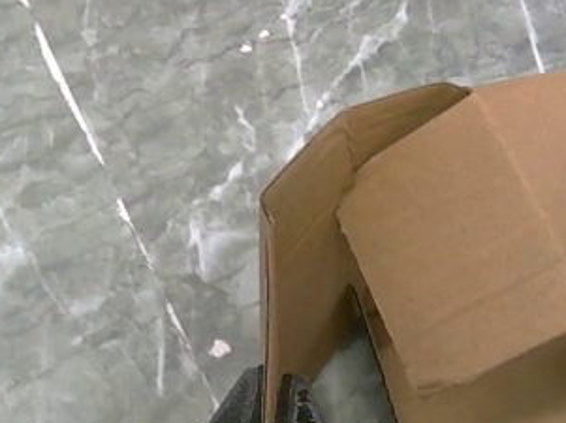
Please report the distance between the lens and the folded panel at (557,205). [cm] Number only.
15.4
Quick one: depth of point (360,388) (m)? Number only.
0.229
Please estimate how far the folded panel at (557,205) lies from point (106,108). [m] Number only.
0.166
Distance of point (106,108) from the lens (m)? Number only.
0.264
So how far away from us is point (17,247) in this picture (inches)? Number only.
9.1
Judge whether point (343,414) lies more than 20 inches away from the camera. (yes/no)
No
